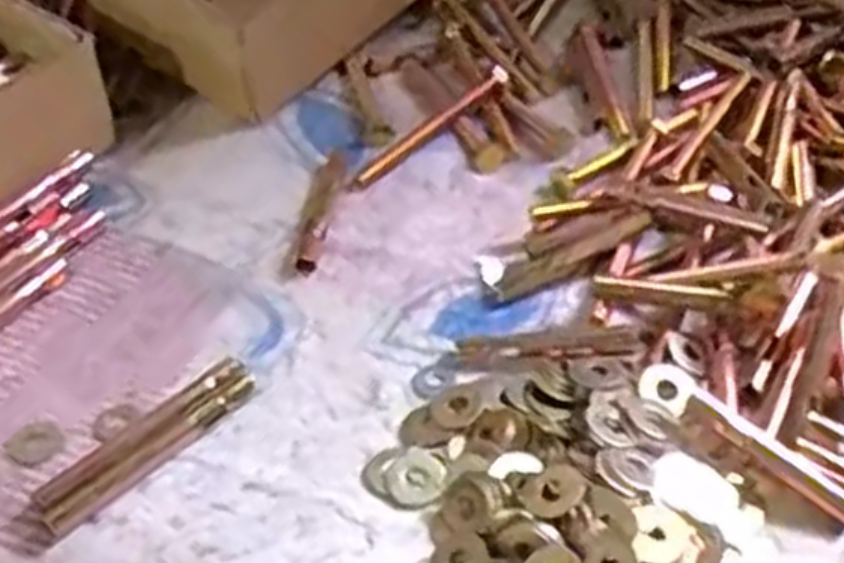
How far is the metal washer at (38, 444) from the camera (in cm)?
45.9
